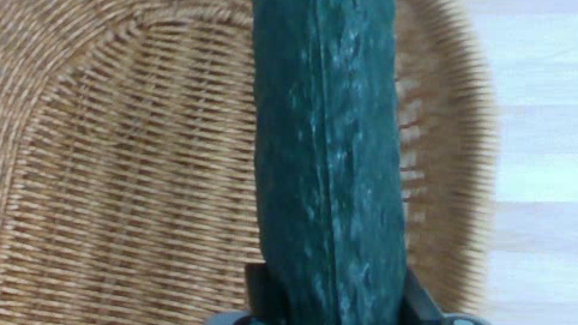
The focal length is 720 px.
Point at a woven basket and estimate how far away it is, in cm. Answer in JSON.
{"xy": [47, 204], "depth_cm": 36.3}
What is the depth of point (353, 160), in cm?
14.9
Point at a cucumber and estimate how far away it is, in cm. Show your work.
Location: (330, 206)
Endpoints: (256, 153), (398, 146)
Span in pixels = sqrt((398 - 256)**2 + (153 - 146)**2) = 142 px
Actual span ~ 3.1 cm
Depth = focal length * actual span / span in pixels = 720 * 3.1 / 142 = 15.7 cm
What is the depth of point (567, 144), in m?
0.350
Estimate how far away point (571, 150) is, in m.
0.350
